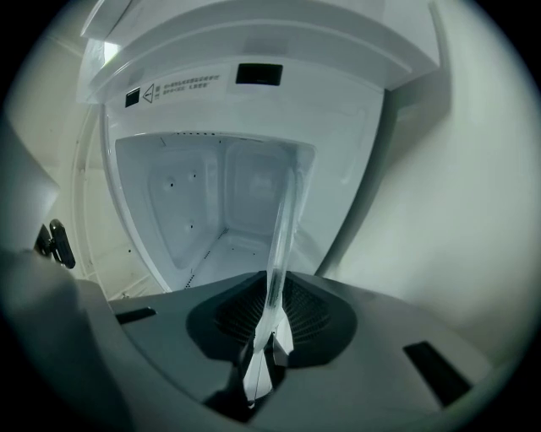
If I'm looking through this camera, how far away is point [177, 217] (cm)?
That's 20.9 cm.
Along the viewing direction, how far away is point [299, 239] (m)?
0.084 m or so.
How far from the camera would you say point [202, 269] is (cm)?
It's 26.7 cm away.
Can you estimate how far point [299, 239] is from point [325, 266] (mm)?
About 64 mm, straight-line.
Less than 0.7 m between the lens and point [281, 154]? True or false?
True
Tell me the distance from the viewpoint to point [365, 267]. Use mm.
Maybe 68 mm.
